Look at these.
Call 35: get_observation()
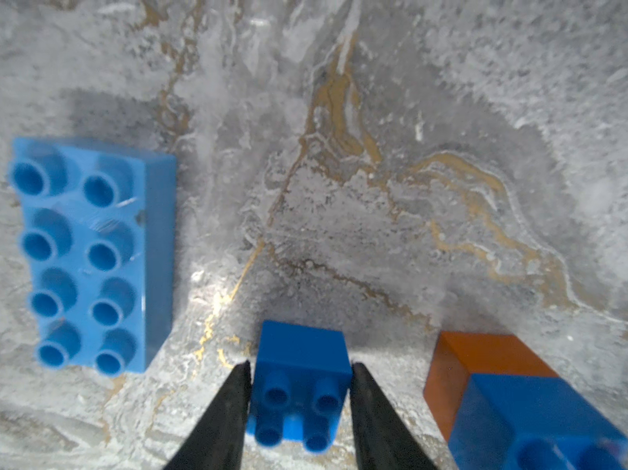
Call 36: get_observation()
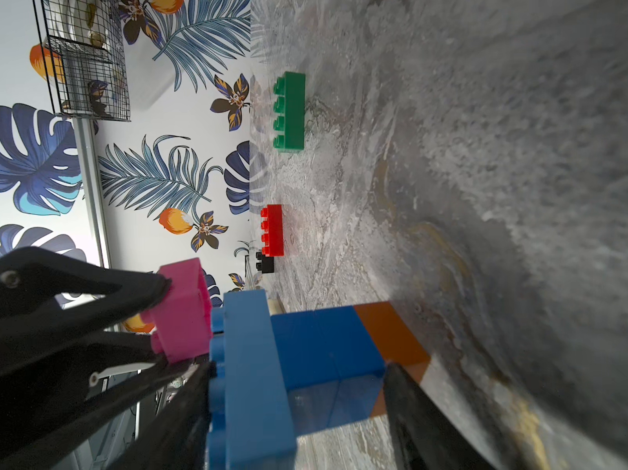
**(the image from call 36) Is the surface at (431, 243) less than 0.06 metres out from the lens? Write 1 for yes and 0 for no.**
0

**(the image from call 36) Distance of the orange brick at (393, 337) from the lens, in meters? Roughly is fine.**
0.11 metres

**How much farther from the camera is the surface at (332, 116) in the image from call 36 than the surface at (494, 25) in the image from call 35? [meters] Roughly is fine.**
0.11 metres

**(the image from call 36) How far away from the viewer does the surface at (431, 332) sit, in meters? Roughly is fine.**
0.10 metres

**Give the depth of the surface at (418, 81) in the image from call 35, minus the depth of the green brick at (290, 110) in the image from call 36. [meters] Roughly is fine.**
-0.16 metres

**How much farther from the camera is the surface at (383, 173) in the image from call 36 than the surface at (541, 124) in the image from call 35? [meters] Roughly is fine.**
0.04 metres

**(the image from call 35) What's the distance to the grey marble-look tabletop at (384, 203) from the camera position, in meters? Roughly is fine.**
0.09 metres

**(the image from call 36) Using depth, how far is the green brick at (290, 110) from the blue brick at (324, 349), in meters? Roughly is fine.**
0.20 metres

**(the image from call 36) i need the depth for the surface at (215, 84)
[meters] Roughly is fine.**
0.65 metres

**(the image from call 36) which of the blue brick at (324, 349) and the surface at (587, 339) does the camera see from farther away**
the blue brick at (324, 349)

